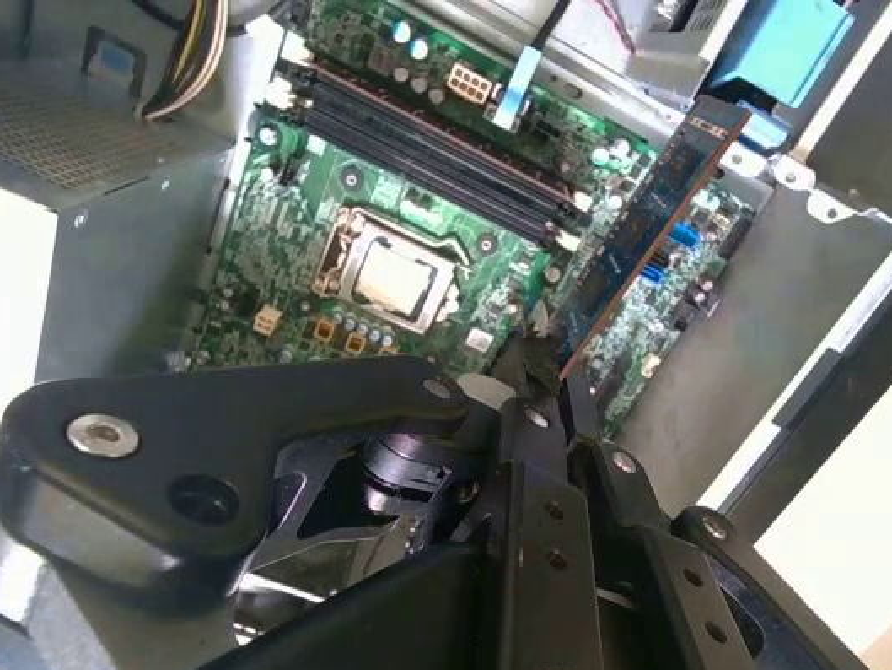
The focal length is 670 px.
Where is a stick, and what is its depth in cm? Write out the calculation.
Position in the image: (650, 228)
Edges: (563, 344), (726, 103)
Span in pixels = sqrt((726 - 563)**2 + (344 - 103)**2) = 291 px
True span ~ 6.1 cm
Distance from the camera = focal length * true span / span in pixels = 670 * 6.1 / 291 = 14.0 cm
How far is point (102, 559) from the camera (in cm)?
6.4
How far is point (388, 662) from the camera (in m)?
0.07
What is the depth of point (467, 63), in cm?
30.7
